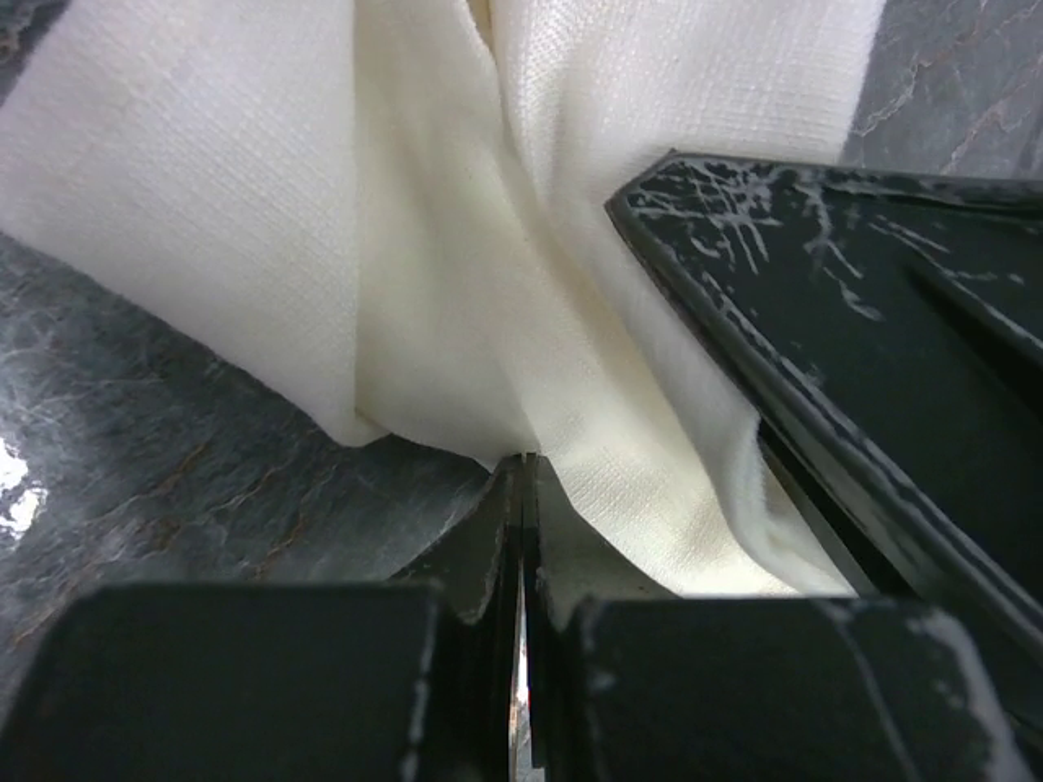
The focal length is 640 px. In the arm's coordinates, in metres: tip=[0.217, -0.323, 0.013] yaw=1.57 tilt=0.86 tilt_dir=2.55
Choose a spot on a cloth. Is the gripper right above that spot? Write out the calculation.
Cloth: pixel (349, 194)
Where the gripper would land: (524, 473)
Gap right in the image ≈ -0.040 m
Gap up in the image ≈ 0.060 m
Image right, in the arm's axes = (cos(yaw), sin(yaw)) = (cos(1.57), sin(1.57)) = (0.001, 1.000)
Image up, in the arm's axes = (-sin(yaw), cos(yaw)) = (-1.000, 0.001)
Move = gap right × image right + gap up × image up = -0.040 × (0.001, 1.000) + 0.060 × (-1.000, 0.001) = (-0.060, -0.040) m
Target = tip + move = (0.217, -0.323) + (-0.060, -0.040) = (0.157, -0.363) m
Length of the move = √((-0.060)² + (-0.040)²) = 0.072 m
Lined up (within 0.02 m)? 0.072 ≥ 0.02, so no
